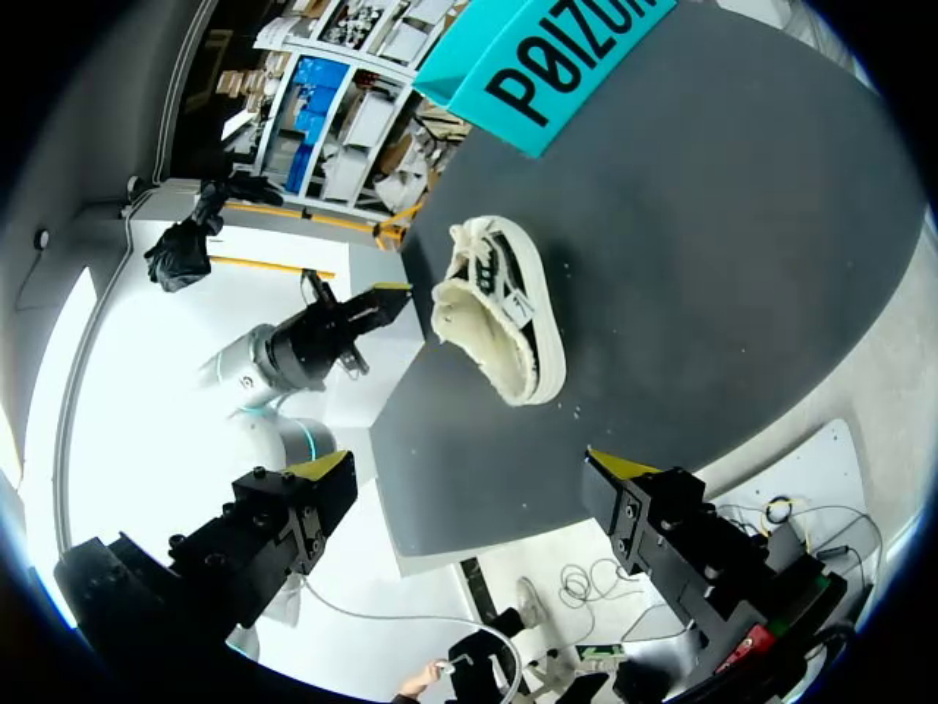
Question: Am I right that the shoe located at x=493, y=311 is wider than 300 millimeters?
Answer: no

